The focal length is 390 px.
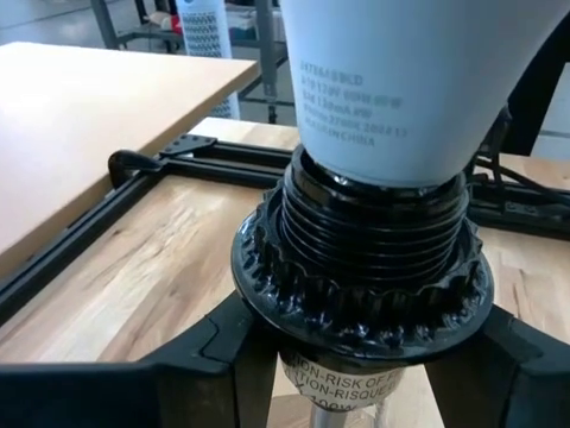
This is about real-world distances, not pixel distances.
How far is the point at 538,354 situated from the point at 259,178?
45.1cm

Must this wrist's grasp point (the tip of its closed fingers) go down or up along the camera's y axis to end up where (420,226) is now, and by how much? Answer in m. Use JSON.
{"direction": "up", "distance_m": 0.018}

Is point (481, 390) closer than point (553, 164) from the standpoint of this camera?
Yes

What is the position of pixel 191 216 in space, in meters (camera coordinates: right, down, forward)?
(-0.109, 0.004, 0.465)

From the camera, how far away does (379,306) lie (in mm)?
67

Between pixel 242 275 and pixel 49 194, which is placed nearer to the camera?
pixel 242 275

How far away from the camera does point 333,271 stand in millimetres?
72

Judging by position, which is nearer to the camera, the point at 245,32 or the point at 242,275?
the point at 242,275

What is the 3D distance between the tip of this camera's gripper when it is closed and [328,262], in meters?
0.040

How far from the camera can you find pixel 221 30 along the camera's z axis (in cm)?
145.7

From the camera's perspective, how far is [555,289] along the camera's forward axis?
0.346 meters

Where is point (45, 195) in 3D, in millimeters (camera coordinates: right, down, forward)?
(-303, -23, 509)

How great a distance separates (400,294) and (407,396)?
0.833ft

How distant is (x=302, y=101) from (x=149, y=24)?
3329 mm

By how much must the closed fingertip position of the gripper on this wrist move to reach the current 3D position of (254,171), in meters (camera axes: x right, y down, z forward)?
(-0.056, -0.075, 0.400)

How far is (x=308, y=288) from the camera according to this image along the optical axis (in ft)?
0.234

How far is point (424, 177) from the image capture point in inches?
2.53

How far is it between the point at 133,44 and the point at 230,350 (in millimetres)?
3366

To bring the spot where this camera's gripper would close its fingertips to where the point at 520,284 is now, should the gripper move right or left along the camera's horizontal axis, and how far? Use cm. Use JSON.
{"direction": "right", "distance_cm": 21.0}

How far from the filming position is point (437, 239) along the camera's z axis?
68 mm

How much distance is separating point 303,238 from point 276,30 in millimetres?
2422

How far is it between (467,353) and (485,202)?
1.338ft

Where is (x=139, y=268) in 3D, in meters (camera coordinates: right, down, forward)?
(-0.148, 0.055, 0.403)

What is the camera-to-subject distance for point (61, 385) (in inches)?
1.47

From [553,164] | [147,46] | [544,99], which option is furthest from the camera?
[147,46]

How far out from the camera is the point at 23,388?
0.123 ft

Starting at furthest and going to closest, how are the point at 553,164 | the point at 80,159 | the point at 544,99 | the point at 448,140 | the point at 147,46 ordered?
1. the point at 147,46
2. the point at 544,99
3. the point at 80,159
4. the point at 553,164
5. the point at 448,140
